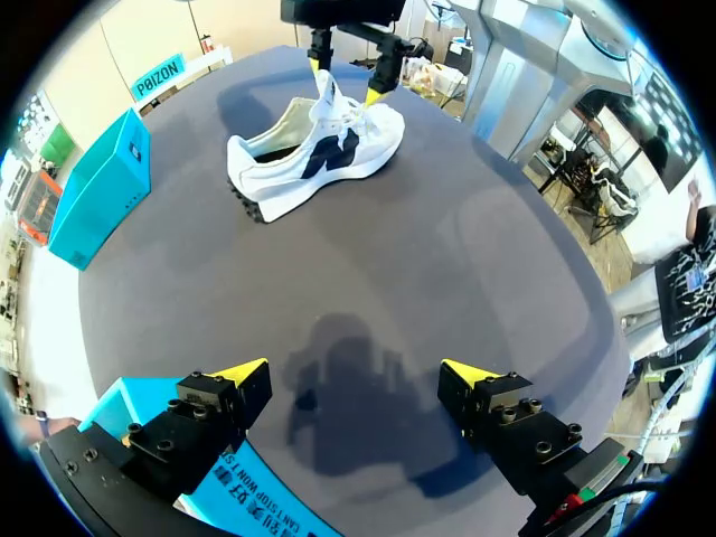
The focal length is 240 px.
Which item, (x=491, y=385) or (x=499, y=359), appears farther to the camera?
(x=499, y=359)

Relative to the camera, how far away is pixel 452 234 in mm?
311

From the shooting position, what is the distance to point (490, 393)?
0.063 meters

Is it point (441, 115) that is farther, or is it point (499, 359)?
point (441, 115)

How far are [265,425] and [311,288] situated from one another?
181 millimetres

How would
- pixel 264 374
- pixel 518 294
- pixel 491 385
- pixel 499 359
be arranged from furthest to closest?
pixel 518 294 → pixel 499 359 → pixel 264 374 → pixel 491 385

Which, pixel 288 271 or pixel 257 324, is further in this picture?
pixel 288 271

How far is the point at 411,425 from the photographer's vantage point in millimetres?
228

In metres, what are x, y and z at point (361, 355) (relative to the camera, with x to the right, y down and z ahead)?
(0.007, 0.092, 0.256)

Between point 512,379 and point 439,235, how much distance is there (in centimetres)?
26.4

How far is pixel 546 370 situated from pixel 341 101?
475mm

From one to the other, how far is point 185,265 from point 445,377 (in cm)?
35.9

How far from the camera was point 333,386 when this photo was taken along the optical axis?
0.244 metres

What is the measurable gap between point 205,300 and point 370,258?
23.0 cm

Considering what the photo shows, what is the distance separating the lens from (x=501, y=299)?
280mm

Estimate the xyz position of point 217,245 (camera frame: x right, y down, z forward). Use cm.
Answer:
(-20.0, -4.1, 29.9)

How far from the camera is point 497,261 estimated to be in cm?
29.9

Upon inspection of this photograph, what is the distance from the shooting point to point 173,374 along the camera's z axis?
234 millimetres

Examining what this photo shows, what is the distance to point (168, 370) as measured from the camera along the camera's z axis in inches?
9.24

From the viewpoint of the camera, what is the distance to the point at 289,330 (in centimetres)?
26.4

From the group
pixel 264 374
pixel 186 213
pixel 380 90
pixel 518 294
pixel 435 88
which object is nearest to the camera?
pixel 264 374

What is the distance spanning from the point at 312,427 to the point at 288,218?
0.890 feet

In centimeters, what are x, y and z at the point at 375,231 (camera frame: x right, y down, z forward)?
(2.5, -5.7, 30.9)
